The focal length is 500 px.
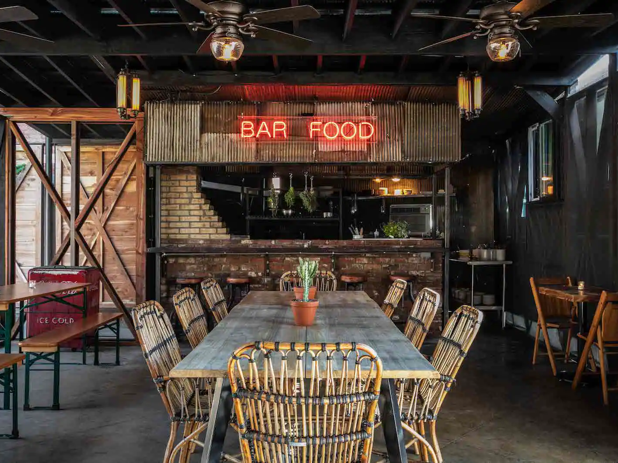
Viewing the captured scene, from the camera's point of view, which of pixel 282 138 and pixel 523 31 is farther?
pixel 282 138

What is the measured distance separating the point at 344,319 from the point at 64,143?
756 cm

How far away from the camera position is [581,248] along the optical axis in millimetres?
5824

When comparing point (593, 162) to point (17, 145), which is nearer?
point (593, 162)

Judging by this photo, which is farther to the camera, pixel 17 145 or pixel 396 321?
pixel 17 145

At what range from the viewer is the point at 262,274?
284 inches

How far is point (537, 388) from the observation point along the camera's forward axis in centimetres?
479

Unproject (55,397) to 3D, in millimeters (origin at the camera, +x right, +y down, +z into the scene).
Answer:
(-2066, 1351, 4099)

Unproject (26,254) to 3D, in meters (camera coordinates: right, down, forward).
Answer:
(-5.47, 0.45, 9.75)

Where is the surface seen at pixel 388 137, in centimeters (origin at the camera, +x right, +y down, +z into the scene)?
(106, -125, 672)

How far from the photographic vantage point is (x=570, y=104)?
602cm

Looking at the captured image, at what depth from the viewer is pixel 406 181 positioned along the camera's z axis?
10666 millimetres

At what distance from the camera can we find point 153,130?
22.0ft

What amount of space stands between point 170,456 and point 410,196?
8613mm

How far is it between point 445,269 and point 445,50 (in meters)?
3.06

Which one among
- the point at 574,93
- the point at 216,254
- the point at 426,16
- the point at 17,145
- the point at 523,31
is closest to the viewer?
the point at 426,16

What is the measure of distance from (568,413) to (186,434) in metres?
3.10

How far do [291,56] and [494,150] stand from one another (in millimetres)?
4528

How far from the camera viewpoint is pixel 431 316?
11.0 ft

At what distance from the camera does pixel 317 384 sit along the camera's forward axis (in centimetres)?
192

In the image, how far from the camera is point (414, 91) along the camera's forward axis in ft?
21.5

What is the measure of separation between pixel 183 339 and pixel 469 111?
4.57 meters

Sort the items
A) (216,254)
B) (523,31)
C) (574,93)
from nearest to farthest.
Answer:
1. (523,31)
2. (574,93)
3. (216,254)
